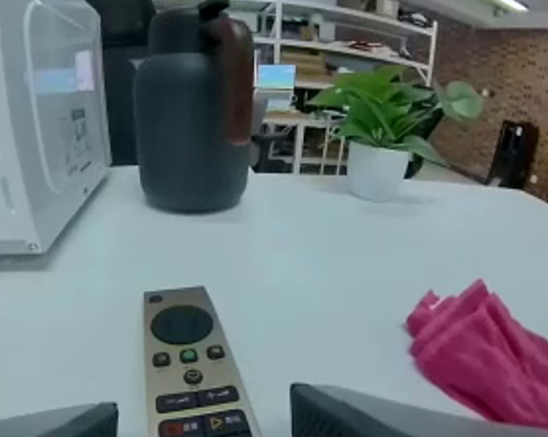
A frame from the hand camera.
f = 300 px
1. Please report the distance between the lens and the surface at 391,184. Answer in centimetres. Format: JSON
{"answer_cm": 47.0}
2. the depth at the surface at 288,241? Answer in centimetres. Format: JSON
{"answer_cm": 29.6}
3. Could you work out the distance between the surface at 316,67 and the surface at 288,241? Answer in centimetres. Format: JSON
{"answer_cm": 331.5}
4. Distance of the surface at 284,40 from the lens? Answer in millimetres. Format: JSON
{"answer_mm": 2916}
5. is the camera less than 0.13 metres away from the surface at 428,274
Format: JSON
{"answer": false}
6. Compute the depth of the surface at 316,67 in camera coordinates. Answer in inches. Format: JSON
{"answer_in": 123.3}
